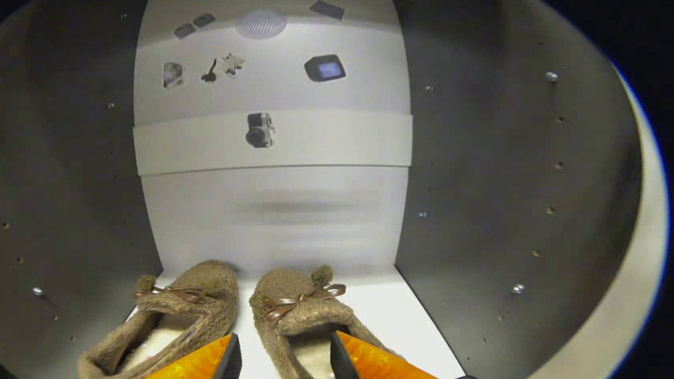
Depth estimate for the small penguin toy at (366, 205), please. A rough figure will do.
I can't tell, because I don't see any small penguin toy.
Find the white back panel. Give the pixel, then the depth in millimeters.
(275, 203), 315 mm
